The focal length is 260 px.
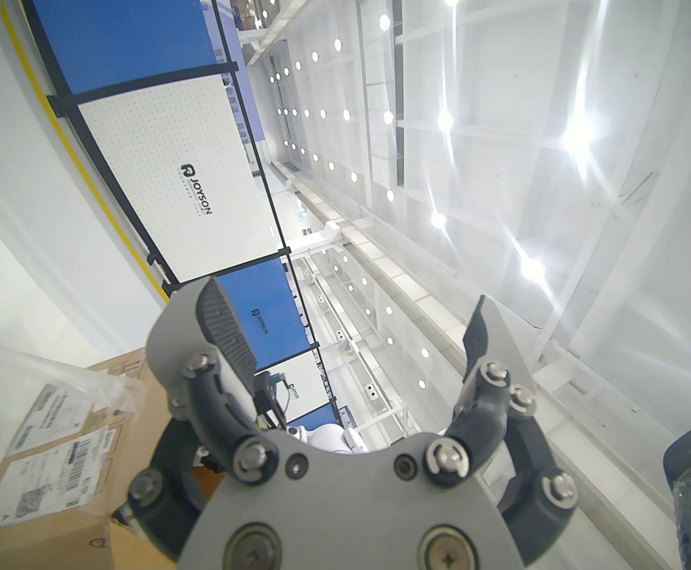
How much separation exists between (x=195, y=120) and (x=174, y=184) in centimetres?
49.8

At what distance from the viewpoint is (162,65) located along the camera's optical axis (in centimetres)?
154.8

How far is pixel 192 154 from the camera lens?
1.885 meters

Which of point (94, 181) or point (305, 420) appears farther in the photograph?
point (305, 420)

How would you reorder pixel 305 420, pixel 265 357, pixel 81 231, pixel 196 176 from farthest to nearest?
pixel 305 420 → pixel 265 357 → pixel 196 176 → pixel 81 231

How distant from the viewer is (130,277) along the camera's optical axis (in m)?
1.803

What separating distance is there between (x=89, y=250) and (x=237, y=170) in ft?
3.756

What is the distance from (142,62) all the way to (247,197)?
1.062 m

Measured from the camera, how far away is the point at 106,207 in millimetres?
1746

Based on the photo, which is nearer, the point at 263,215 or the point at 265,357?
the point at 263,215

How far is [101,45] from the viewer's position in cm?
136.8

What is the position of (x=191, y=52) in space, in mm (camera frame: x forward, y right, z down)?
(1575, -1066, -1532)

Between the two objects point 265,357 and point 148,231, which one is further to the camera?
point 265,357

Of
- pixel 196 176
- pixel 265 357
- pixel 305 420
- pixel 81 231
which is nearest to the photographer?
pixel 81 231

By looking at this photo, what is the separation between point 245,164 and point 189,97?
0.553m

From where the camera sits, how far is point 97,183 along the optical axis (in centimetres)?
171.9

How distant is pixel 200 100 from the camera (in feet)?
5.681

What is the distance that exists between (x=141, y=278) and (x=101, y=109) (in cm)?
117.0

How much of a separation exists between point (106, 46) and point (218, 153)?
33.92 inches

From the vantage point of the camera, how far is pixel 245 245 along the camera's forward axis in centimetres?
241.9

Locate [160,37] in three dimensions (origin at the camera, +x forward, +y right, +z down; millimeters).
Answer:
(1471, -1218, -1563)

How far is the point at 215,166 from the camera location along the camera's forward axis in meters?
1.990

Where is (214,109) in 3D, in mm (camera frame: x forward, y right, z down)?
(1798, -1003, -1268)
